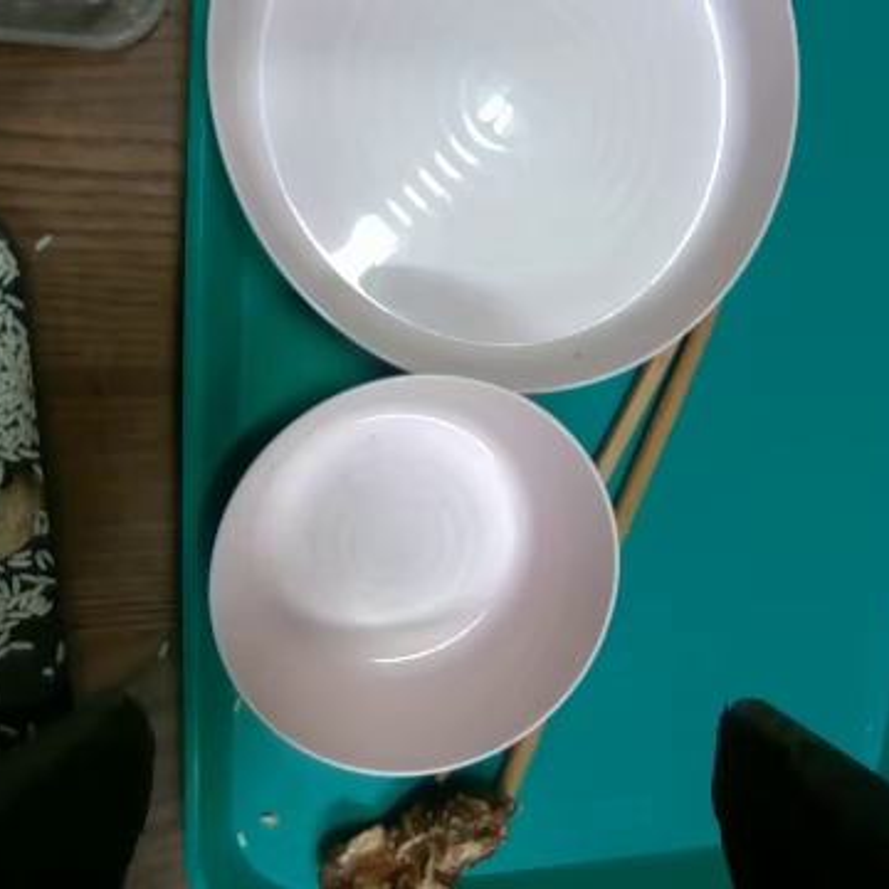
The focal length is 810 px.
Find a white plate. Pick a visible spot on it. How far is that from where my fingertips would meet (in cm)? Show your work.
Where the fingertips would meet: at (428, 731), depth ≈ 9.5 cm
White plate: at (509, 161), depth ≈ 25.8 cm
Forward = object depth − fingertip depth = 25.8 − 9.5 = 16.3 cm
Right of the fingertips ≈ 2.5 cm
Down from the fingertips ≈ -12.6 cm
Distance = √(forward² + right² + down²) = √(16.3² + 2.5² + (-12.6)²) = 20.8 cm
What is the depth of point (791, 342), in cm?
29.9
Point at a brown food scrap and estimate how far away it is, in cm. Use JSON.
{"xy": [8, 527], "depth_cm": 24.3}
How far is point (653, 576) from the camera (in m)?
0.30
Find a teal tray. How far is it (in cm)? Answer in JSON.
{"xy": [798, 546], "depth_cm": 31.5}
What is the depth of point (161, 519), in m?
0.26
